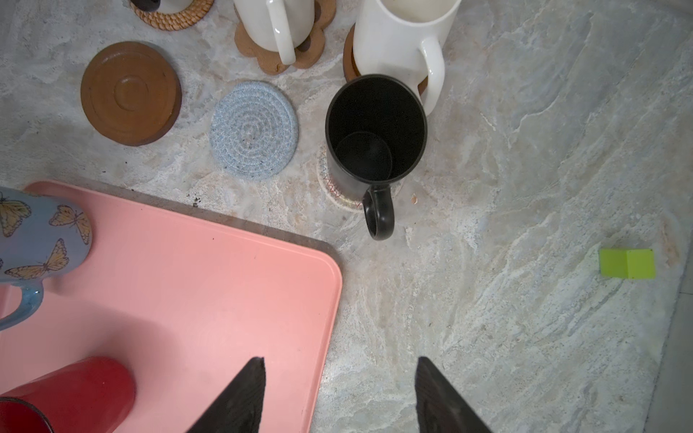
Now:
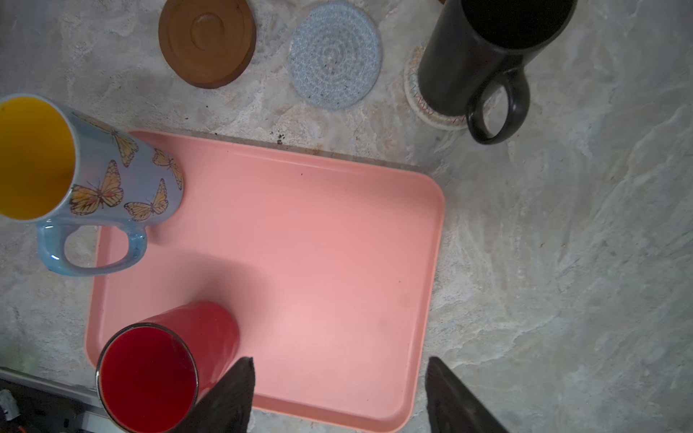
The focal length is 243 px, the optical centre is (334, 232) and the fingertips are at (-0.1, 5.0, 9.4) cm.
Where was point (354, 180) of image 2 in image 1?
[263, 250]
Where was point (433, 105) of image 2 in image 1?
[340, 189]
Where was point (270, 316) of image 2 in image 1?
[169, 374]
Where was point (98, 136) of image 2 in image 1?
out of view
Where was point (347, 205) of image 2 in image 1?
[254, 273]
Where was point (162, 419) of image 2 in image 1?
out of view
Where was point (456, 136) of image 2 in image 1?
[361, 218]
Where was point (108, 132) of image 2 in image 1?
out of view
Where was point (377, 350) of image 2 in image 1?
[271, 415]
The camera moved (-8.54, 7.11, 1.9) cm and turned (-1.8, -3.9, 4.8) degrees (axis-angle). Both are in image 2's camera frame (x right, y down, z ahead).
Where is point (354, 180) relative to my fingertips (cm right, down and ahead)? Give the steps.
Same point in image 1: (263, 250)
Lens distortion: small
Corrected for the turn = (263, 250) rotated by (1.8, 3.9, -4.8) degrees = (282, 247)
Disparity in x = 282 - 354 = -72 px
Pixels from centre = 282 - 334 = -52 px
Depth = (focal length * move right - pixels from centre * move ahead) / disparity = (243 * (-8.54) - (-52) * 1.9) / (-72) = (-2075.22 - (-98.8)) / (-72) = -1976.42 / (-72) = 27.5 cm
Right of the camera ≈ 2.2 cm
Down from the camera ≈ -5.5 cm
From the fingertips = (right, down, depth) - fingertips = (2.2, -5.5, 27.5) - (-0.1, 5.0, 9.4) = (2.3, -10.5, 18.1) cm
Between the fingers? no
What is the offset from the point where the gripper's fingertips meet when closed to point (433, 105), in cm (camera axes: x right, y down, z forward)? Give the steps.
Same point in image 1: (340, 189)
Lens distortion: small
Corrected for the turn = (340, 189) rotated by (1.8, 3.9, -4.8) degrees = (353, 180)
Disparity in x = 353 - 433 = -80 px
Pixels from centre = 353 - 334 = 19 px
Depth = (focal length * move right - pixels from centre * move ahead) / disparity = (243 * (-8.54) - 19 * 1.9) / (-80) = (-2075.22 - 36.1) / (-80) = -2111.32 / (-80) = 26.4 cm
Right of the camera ≈ 10.8 cm
Down from the camera ≈ -13.1 cm
From the fingertips = (right, down, depth) - fingertips = (10.8, -13.1, 26.4) - (-0.1, 5.0, 9.4) = (10.9, -18.1, 17.0) cm
Between the fingers? no
